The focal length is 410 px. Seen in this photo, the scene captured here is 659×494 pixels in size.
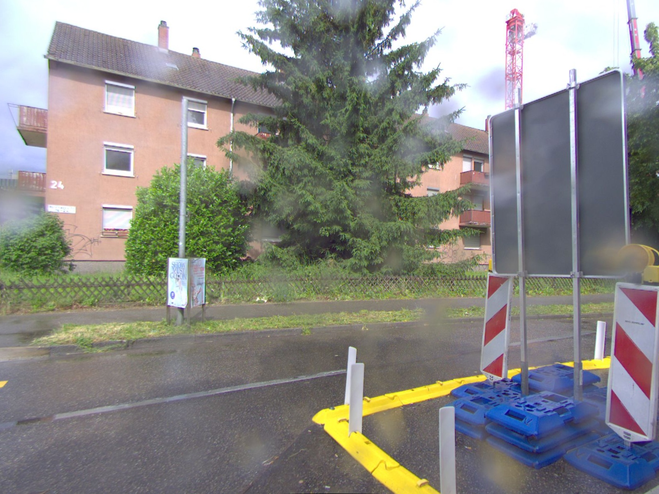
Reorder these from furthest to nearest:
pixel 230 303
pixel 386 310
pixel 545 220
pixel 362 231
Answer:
1. pixel 362 231
2. pixel 230 303
3. pixel 386 310
4. pixel 545 220

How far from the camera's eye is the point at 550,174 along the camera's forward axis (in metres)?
3.77

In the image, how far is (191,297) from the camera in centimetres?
727

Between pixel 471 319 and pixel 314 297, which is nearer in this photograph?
pixel 471 319

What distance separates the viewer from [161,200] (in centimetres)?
1531

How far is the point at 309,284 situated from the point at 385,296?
2.33m

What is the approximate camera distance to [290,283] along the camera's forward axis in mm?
11371

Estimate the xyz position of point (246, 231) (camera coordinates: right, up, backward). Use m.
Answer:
(-3.56, 0.62, -17.36)

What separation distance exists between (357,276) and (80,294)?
290 inches

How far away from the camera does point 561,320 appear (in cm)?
322

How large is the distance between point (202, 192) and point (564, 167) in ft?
45.8

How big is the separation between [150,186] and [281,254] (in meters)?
6.13

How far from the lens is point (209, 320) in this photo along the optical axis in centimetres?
768

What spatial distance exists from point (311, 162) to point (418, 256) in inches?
189

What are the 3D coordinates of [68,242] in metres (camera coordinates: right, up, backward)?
(-11.58, 0.20, -18.14)

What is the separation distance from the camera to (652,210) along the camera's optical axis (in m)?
24.7

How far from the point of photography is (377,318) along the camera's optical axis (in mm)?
8482

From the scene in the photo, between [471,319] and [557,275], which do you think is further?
[471,319]

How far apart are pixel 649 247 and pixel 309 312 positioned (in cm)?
2735

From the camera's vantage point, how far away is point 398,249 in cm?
1401

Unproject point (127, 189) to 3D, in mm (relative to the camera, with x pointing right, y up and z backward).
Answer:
(-9556, 2595, -19322)

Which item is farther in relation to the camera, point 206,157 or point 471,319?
point 206,157

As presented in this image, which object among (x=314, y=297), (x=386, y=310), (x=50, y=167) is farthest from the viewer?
(x=50, y=167)
